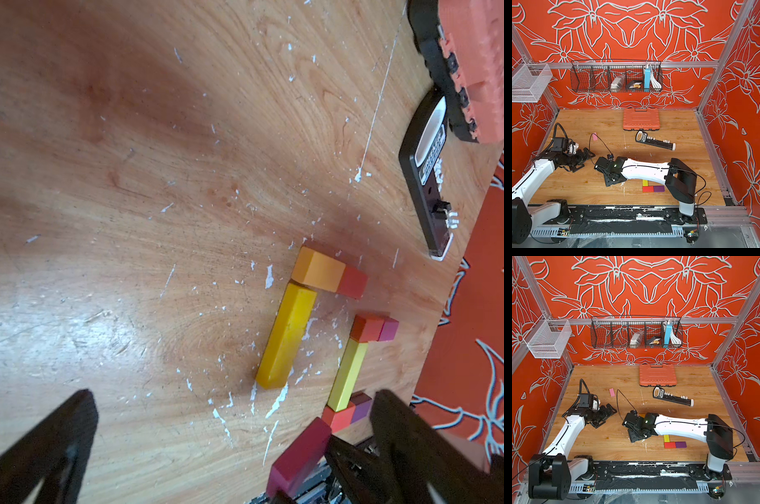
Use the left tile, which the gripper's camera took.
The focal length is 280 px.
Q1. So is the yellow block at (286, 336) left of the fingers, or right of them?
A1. right

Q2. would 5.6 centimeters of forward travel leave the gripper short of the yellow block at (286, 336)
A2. yes

